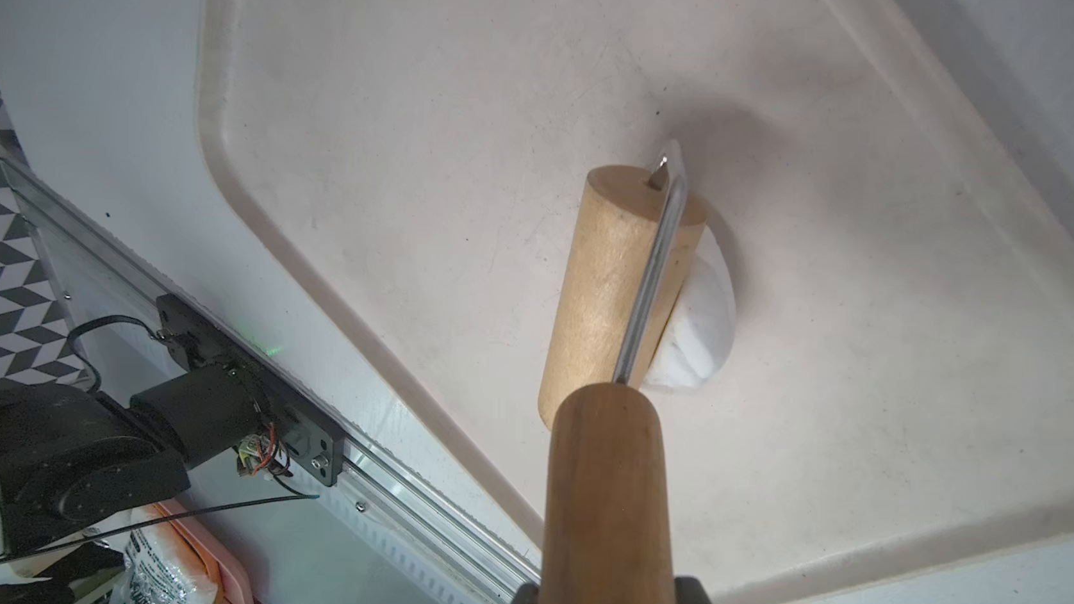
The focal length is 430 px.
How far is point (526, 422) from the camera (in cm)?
24.1
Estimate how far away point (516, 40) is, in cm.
15.5
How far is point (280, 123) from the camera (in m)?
0.220
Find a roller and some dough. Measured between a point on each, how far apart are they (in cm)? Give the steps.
Roller: at (615, 286), depth ≈ 13.3 cm
Dough: at (701, 326), depth ≈ 14.5 cm
Gap across the image ≈ 3.2 cm
Depth gap = 14.5 − 13.3 = 1.2 cm
Distance = √(gap across the image² + depth gap²) = √(3.2² + 1.2²) = 3.4 cm
